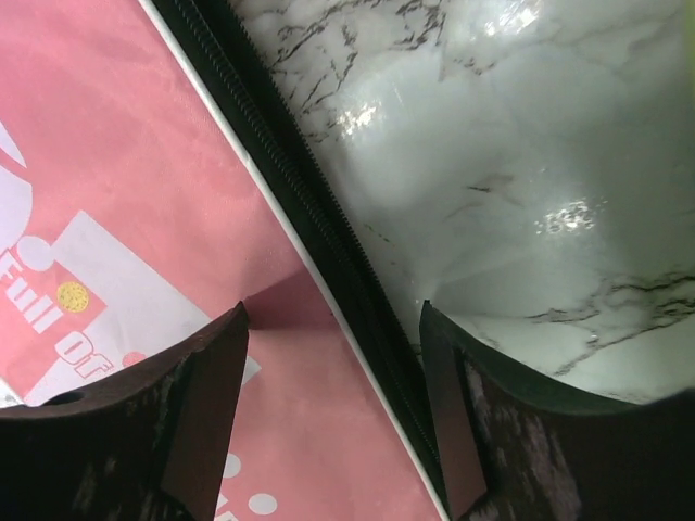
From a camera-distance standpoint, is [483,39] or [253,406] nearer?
[483,39]

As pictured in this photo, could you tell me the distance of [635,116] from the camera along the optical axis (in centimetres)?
11.7

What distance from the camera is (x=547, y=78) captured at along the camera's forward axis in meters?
0.119

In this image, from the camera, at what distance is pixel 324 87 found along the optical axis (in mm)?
137

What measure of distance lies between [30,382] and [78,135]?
0.346 ft

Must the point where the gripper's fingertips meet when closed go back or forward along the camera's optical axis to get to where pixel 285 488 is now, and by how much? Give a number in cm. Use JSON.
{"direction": "forward", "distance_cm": 2.1}

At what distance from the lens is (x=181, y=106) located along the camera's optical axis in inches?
5.00

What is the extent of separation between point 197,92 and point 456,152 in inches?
3.17

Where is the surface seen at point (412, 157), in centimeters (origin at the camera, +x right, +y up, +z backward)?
(2.0, 3.4, -13.8)

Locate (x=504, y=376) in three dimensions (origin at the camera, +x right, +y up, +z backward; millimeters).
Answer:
(32, -23, -88)

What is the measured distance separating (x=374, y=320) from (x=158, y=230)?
8.1 centimetres

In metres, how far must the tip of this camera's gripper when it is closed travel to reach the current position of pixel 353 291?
0.012

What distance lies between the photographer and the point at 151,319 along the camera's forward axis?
153 millimetres

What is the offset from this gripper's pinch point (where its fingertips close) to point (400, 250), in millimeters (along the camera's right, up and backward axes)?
(24, 24, -2)

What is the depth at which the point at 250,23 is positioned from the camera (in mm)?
136

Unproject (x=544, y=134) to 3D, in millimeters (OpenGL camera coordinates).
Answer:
(57, 38, -125)

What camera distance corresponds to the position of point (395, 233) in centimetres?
14.9

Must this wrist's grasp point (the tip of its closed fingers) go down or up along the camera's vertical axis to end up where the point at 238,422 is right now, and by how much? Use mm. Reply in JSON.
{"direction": "down", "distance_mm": 42}

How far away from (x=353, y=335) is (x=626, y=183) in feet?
0.312

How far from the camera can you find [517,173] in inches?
5.15

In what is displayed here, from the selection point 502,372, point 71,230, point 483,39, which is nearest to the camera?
point 502,372

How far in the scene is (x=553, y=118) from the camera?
123mm

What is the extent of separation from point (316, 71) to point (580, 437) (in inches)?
4.95

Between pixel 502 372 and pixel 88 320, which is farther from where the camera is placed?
pixel 88 320

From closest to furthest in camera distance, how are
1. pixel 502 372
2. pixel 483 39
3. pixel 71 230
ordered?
pixel 502 372 < pixel 483 39 < pixel 71 230

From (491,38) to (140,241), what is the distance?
5.00 inches

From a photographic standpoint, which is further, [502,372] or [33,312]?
[33,312]
